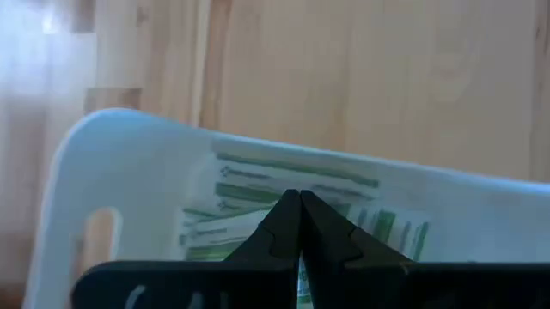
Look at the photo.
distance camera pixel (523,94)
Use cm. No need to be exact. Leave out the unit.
14
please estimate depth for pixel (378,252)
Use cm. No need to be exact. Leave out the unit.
6
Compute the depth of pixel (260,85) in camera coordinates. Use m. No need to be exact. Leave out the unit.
0.17
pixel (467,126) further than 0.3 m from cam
no
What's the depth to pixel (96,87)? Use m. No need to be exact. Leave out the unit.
0.20
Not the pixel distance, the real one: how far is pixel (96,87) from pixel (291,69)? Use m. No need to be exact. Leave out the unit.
0.14
